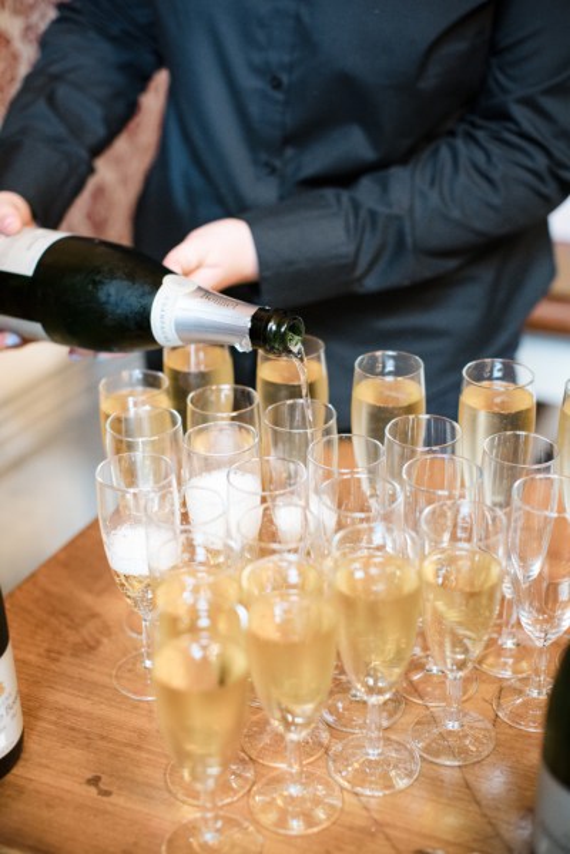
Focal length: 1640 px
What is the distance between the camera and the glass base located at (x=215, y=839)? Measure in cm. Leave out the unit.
99.3
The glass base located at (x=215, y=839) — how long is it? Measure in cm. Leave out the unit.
5.8
